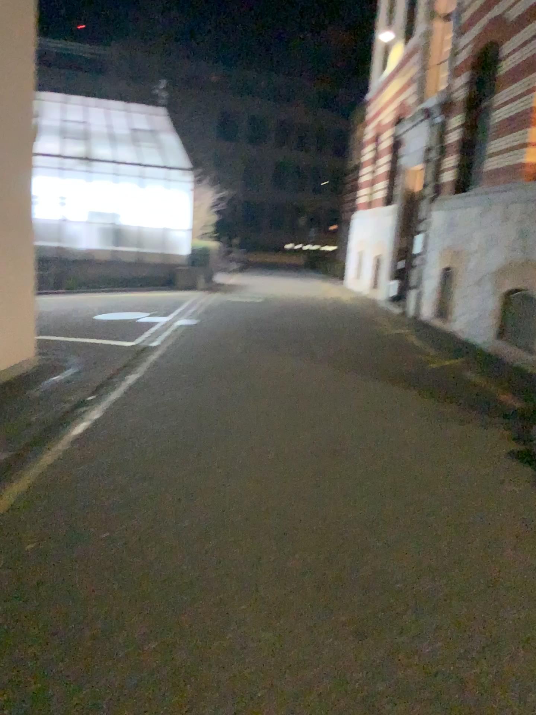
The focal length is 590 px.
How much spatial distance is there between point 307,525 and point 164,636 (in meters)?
1.13

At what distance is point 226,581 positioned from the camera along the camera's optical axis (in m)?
2.62

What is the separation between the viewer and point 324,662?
2.14 m

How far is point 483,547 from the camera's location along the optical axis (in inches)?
120

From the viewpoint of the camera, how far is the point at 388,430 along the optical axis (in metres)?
4.88

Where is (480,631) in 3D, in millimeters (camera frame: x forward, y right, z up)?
(2367, 852, -1124)

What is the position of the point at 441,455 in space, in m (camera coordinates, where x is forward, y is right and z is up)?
(4.38, 1.29, -0.78)

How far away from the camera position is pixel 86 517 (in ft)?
10.3

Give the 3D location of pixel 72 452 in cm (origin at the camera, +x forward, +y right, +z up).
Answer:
(405, -133, -70)

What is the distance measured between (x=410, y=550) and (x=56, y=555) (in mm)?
1718

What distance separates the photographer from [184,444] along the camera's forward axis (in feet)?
14.3

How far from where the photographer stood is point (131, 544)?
114 inches

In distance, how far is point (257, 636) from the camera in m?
2.26

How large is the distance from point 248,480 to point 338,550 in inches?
37.5

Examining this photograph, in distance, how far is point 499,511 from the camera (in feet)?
11.5

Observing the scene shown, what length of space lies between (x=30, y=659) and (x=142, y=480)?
1.59 m

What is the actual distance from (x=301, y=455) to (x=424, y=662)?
2124 millimetres
